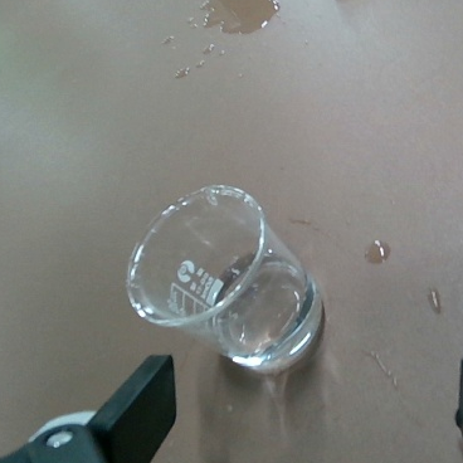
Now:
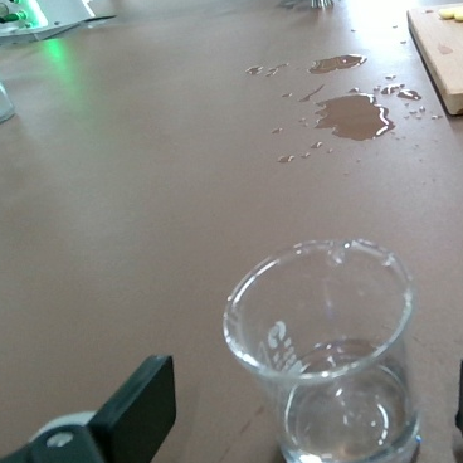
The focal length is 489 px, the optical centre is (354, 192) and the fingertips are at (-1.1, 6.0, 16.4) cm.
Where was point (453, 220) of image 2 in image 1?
[343, 108]
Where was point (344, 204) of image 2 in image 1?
[243, 111]
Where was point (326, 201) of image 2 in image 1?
[227, 112]
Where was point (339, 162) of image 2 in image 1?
[232, 65]
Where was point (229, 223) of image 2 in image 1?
[144, 157]
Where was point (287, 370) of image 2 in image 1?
[207, 294]
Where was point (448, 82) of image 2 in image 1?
out of view
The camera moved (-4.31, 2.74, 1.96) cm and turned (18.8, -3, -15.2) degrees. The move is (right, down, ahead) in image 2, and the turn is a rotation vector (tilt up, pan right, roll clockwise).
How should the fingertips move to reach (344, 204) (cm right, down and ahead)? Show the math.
Match in image 1: (243, 111)
Lens distortion: small
With the camera's turn undone = (243, 111) rotated by (-18.8, 3, 15.2) degrees = (274, 248)
Disparity in x = 274 − 344 = -70 px
Pixels from centre = 274 − 354 = -80 px
Depth = (focal length × move right − pixels from centre × move ahead) / disparity = (489 × (-4.31) − (-80) × 1.96) / (-70) = (-2107.59 − (-156.8)) / (-70) = -1950.79 / (-70) = 27.9 cm
Right of the camera = (x − centre x) × depth / focal length = (344 − 354) × 27.9 / 489 = -0.6 cm
Down from the camera = (y − centre y) × depth / focal length = (204 − 192) × 27.9 / 489 = 0.7 cm
Offset = (right, down, depth) − fingertips = (-0.6, 0.7, 27.9) − (-1.1, 6.0, 16.4) = (0.5, -5.3, 11.5) cm
Would the fingertips close on that exact spot? no
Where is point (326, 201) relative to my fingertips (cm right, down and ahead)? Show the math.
Match in image 1: (227, 112)
Lens distortion: small
With the camera's turn undone = (227, 112) rotated by (-18.8, 3, 15.2) degrees = (259, 245)
Disparity in x = 259 − 326 = -67 px
Pixels from centre = 259 − 354 = -95 px
Depth = (focal length × move right − pixels from centre × move ahead) / disparity = (489 × (-4.31) − (-95) × 1.96) / (-67) = (-2107.59 − (-186.2)) / (-67) = -1921.39 / (-67) = 28.7 cm
Right of the camera = (x − centre x) × depth / focal length = (326 − 354) × 28.7 / 489 = -1.6 cm
Down from the camera = (y − centre y) × depth / focal length = (201 − 192) × 28.7 / 489 = 0.5 cm
Offset = (right, down, depth) − fingertips = (-1.6, 0.5, 28.7) − (-1.1, 6.0, 16.4) = (-0.5, -5.5, 12.3) cm
Would the fingertips close on that exact spot? no
